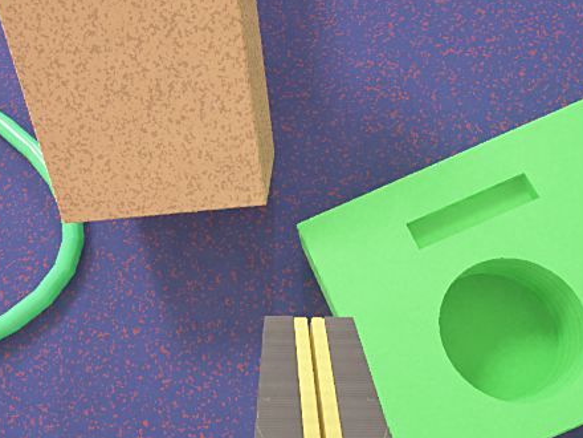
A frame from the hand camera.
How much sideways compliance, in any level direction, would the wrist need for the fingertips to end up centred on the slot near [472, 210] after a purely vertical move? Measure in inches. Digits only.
2.2

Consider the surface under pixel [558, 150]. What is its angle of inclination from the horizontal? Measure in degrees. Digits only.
0

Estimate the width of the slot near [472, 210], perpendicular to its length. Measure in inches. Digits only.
0.3

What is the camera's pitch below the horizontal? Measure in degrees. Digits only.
72

